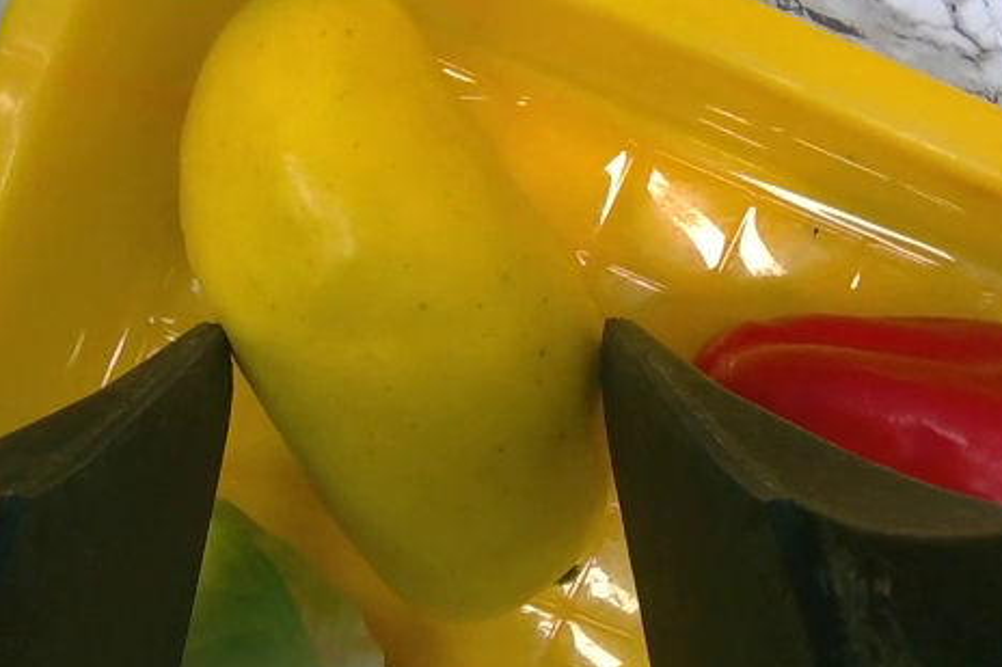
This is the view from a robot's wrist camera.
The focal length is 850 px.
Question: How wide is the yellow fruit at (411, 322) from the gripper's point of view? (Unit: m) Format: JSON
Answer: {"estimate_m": 0.053}

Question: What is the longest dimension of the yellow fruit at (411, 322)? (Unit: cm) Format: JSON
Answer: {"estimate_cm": 10.5}

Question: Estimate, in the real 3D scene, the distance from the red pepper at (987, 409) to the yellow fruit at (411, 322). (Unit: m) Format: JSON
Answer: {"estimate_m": 0.082}

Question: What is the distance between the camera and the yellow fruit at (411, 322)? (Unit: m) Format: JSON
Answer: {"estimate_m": 0.122}

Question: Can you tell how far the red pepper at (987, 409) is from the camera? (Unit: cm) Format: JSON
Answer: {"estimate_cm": 11.8}

